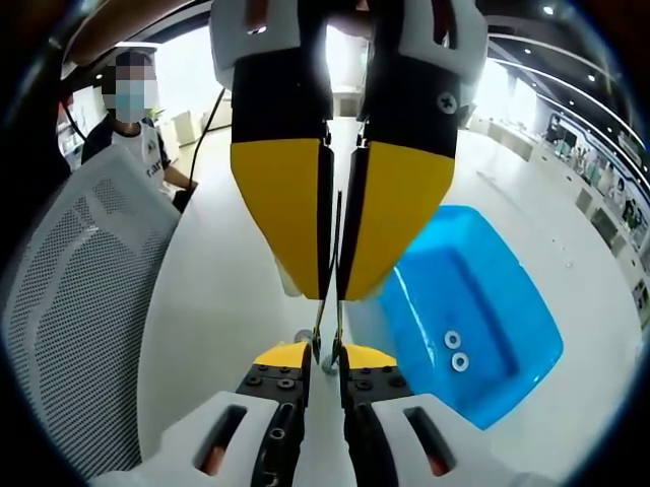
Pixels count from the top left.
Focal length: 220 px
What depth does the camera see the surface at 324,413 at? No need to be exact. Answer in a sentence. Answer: Its depth is about 4 inches.
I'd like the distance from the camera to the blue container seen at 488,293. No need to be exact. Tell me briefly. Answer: Around 6 inches.
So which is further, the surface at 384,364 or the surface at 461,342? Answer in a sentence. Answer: The surface at 461,342 is the more distant one.
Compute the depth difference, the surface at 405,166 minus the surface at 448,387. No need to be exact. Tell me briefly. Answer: Just about -3 inches.
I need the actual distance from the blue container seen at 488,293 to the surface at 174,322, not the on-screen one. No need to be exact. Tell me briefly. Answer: About 11 inches, straight-line.
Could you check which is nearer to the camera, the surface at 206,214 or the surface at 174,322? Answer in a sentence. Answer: The surface at 174,322 is closer.
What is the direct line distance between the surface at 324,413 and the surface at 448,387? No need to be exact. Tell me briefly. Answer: About 3 inches, straight-line.
